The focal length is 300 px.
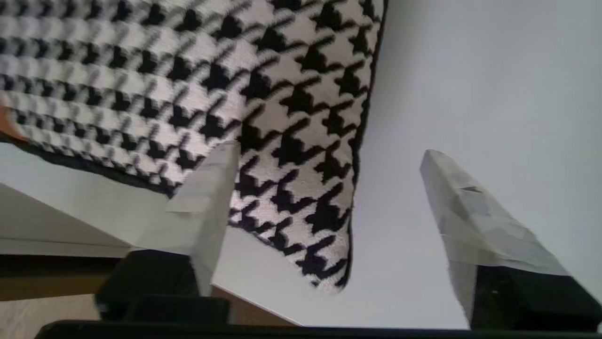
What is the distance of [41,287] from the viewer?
0.597 m
